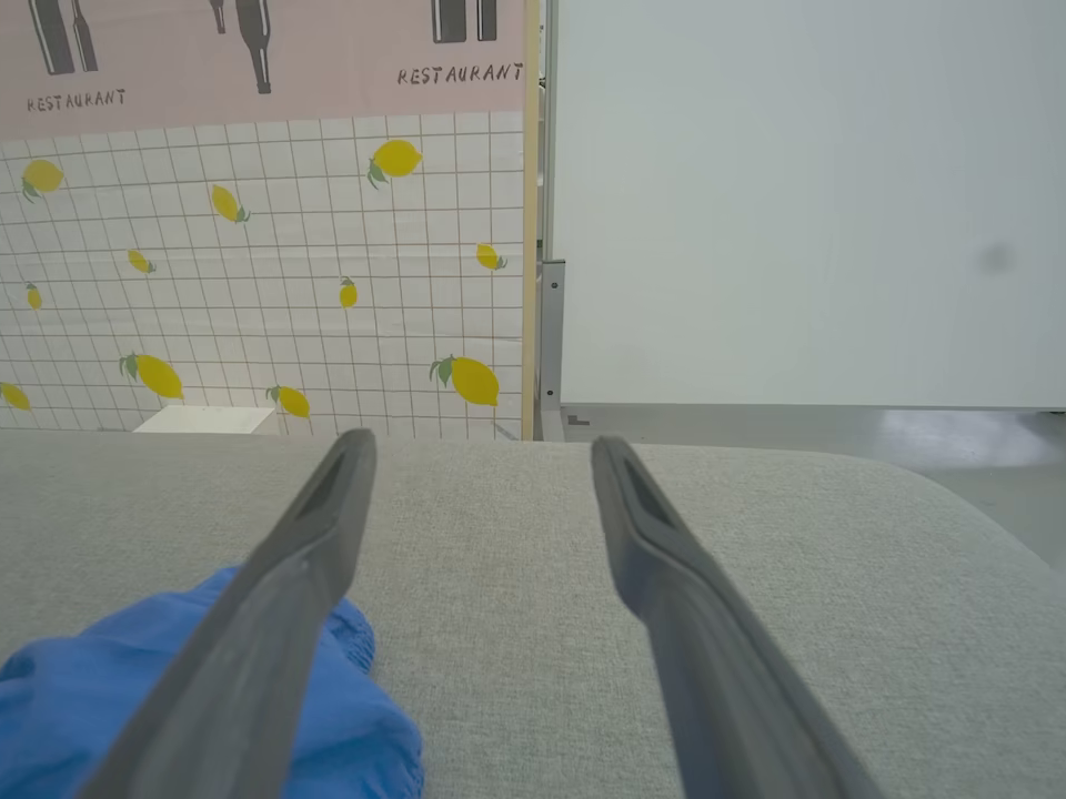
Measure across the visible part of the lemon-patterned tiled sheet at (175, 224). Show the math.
Physical span ≈ 47.2 cm
Endpoints: (172, 128), (181, 402)
Span in pixels = √((181 − 172)² + (402 − 128)²) = 274 px
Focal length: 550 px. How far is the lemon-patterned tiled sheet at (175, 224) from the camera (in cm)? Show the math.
Depth = focal length × physical span / span in pixels = 550 × 47.2 / 274 = 94.7 cm
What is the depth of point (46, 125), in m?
0.838
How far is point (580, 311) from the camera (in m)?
1.032
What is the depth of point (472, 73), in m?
0.747
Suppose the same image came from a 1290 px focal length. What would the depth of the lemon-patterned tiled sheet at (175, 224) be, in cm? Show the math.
Depth = focal length × physical span / span in pixels = 1290 × 47.2 / 274 = 222.2 cm
